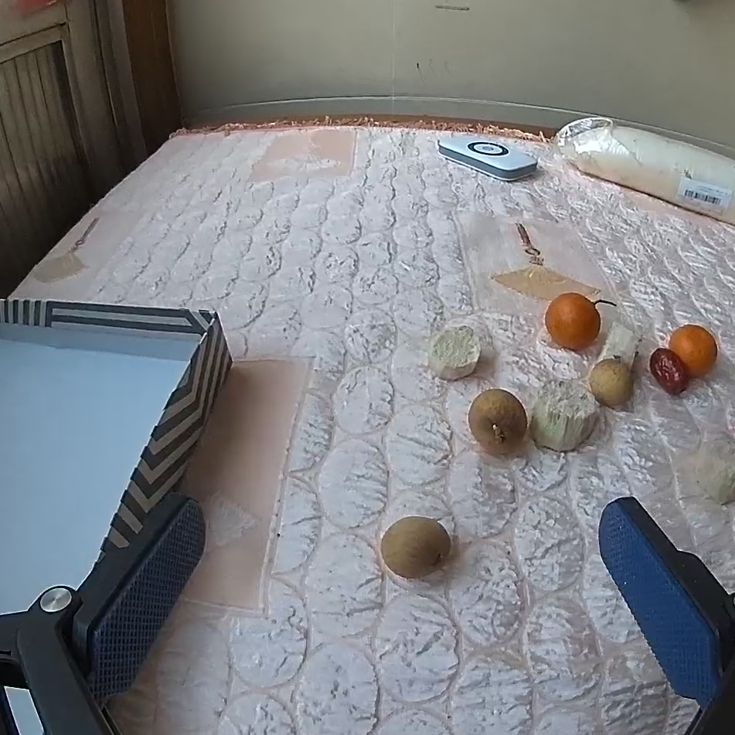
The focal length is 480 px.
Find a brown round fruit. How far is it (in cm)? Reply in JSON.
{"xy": [495, 413], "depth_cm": 20.4}
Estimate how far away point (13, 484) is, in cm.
18.2
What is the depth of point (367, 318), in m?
0.277
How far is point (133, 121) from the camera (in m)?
0.584
